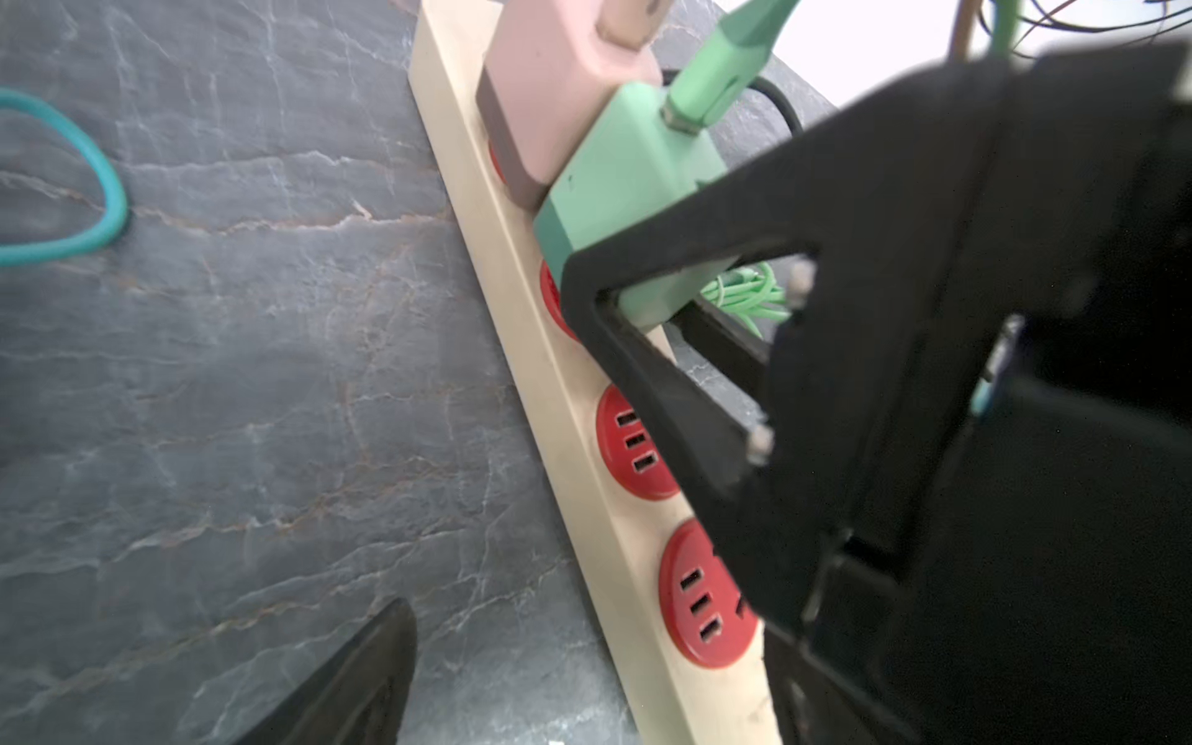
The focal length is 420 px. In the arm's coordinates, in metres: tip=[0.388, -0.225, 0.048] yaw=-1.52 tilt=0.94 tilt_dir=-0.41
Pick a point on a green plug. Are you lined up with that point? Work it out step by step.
Green plug: pixel (709, 84)
Spot straight below the gripper: (519, 592)
Gap right in the image ≈ -0.005 m, after correcting for the viewing angle (in raw pixels, the point is right of the landing spot)
Gap up in the image ≈ 0.094 m
Image right, in the arm's axes = (cos(yaw), sin(yaw)) = (cos(-1.52), sin(-1.52)) = (0.051, -0.999)
Image up, in the arm's axes = (-sin(yaw), cos(yaw)) = (0.999, 0.051)
Move = gap right × image right + gap up × image up = -0.005 × (0.051, -0.999) + 0.094 × (0.999, 0.051) = (0.094, 0.010) m
Goal = tip + move = (0.388, -0.225) + (0.094, 0.010) = (0.482, -0.215) m
Distance to move = √(0.094² + 0.010²) = 0.095 m
Lined up (within 0.02 m)? 0.095 ≥ 0.02, so no
